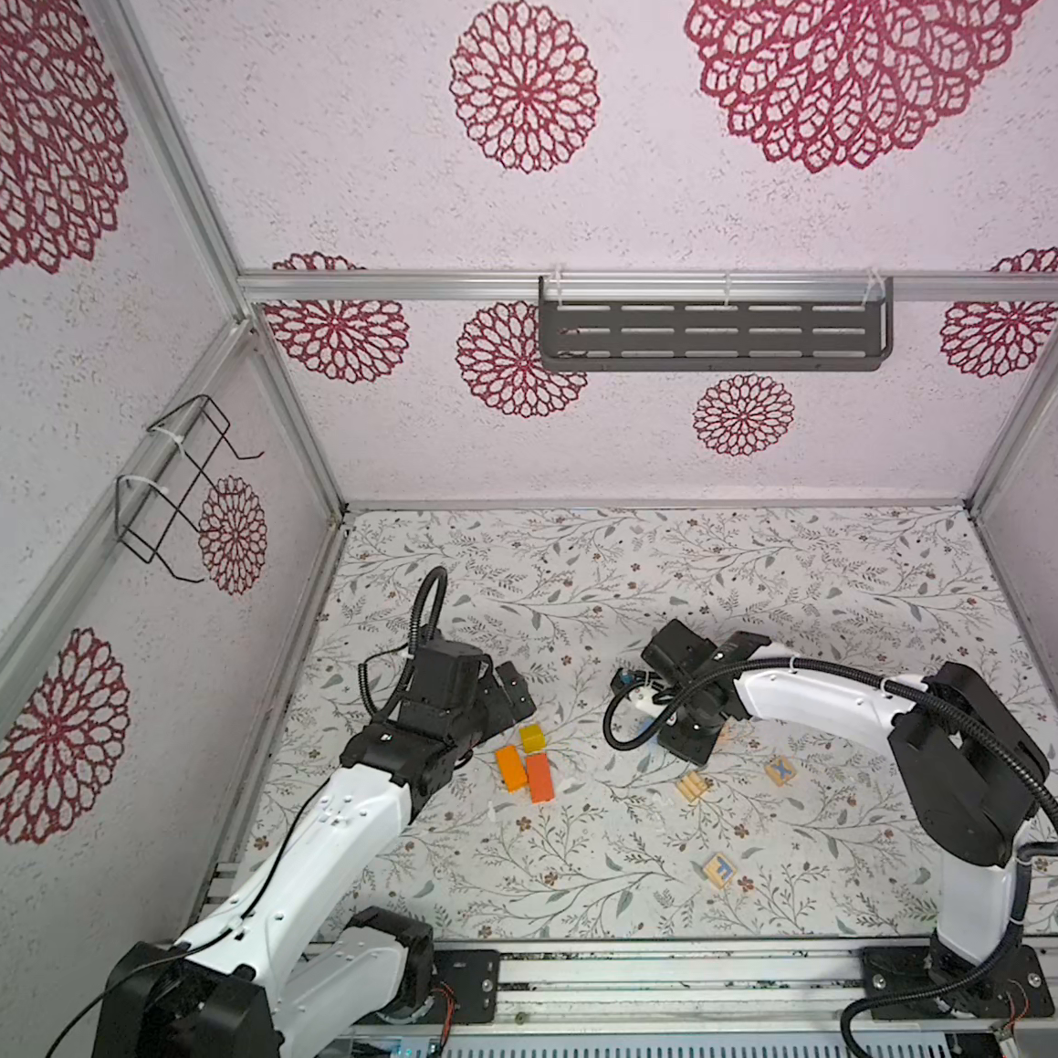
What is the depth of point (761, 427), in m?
1.168
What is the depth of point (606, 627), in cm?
107.0
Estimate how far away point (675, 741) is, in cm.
82.2
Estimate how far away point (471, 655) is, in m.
0.663
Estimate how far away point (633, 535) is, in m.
1.195
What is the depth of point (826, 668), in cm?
60.5
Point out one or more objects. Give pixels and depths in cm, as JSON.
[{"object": "red rectangular block", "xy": [537, 766], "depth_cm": 92.1}, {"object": "striped wooden cube block", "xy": [689, 786], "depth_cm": 89.3}, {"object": "blue picture cube block", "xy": [719, 869], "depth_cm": 82.4}]
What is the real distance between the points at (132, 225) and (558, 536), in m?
0.695
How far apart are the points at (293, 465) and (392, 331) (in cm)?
31.8
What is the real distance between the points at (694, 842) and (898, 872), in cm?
25.2
